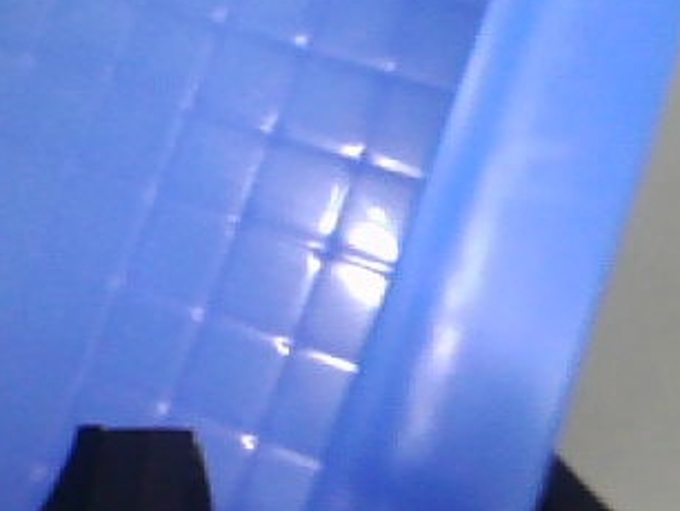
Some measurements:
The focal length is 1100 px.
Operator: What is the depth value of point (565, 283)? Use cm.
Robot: Depth: 10.4 centimeters.
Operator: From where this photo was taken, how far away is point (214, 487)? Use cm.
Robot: That's 24.2 centimeters.
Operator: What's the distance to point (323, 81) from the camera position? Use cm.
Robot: Around 25.3 centimeters.
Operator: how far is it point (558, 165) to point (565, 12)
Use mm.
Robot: Around 17 millimeters, point to point.
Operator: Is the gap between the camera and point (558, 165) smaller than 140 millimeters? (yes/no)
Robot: Yes.
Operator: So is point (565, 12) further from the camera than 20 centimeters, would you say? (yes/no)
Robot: No.
